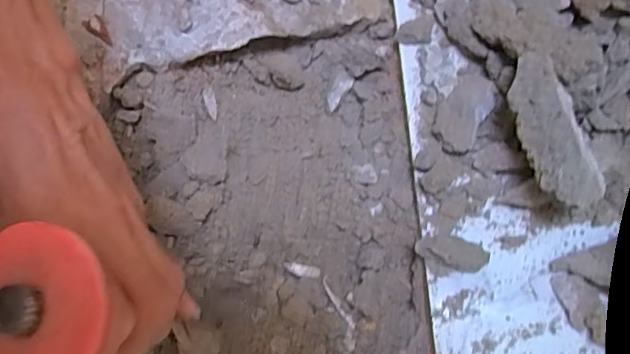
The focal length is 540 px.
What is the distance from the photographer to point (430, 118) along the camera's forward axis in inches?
17.74

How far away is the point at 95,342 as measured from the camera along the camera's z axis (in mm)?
231

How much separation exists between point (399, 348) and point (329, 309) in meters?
0.067

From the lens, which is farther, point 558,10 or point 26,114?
point 558,10

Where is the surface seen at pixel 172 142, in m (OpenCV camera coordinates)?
(-0.122, -0.030, 0.459)

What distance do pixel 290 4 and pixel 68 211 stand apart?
0.301 metres

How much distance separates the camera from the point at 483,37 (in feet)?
1.437

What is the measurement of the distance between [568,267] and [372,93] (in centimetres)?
21.9

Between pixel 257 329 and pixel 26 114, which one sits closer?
pixel 26 114

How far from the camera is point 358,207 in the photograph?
17.92 inches

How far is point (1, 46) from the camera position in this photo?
10.70 inches

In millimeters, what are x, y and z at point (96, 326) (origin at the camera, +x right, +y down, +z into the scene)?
(-95, 65, 231)

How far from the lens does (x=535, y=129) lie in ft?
1.274

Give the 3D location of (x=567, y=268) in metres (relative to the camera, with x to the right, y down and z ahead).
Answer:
(0.197, 0.072, 0.417)

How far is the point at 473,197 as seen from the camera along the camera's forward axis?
439 mm

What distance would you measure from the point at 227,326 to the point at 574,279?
27.5cm

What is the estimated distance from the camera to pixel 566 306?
0.415 meters

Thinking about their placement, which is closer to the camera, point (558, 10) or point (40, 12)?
point (40, 12)

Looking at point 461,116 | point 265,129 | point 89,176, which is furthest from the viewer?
point 265,129

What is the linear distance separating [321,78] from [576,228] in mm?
256

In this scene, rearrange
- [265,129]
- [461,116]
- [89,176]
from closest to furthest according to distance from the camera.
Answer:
1. [89,176]
2. [461,116]
3. [265,129]

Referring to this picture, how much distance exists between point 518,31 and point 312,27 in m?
0.176

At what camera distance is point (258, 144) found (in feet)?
1.548
